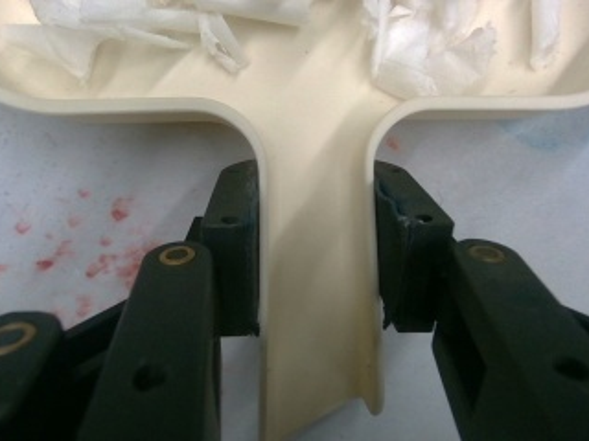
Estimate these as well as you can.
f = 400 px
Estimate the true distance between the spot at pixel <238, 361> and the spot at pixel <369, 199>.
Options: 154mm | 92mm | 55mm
55mm

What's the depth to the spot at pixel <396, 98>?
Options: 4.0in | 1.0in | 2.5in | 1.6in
4.0in

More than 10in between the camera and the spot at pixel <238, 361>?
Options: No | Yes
No

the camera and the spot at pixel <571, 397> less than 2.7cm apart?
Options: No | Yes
No

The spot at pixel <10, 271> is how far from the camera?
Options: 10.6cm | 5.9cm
10.6cm

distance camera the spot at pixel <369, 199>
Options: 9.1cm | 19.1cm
9.1cm

